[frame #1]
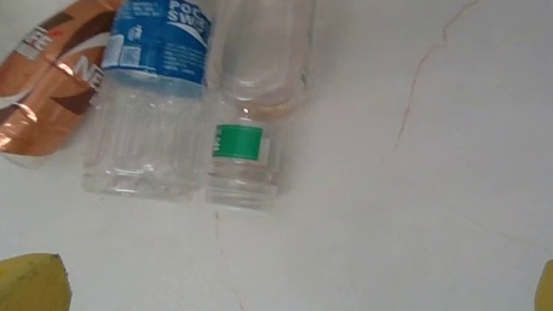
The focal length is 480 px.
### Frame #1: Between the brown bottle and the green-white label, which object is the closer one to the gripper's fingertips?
the green-white label

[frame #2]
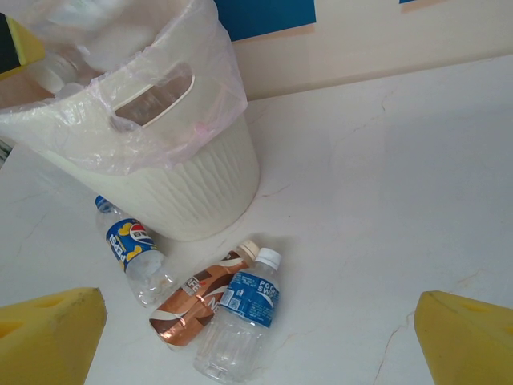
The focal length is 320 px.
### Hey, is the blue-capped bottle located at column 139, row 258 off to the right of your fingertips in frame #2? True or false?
false

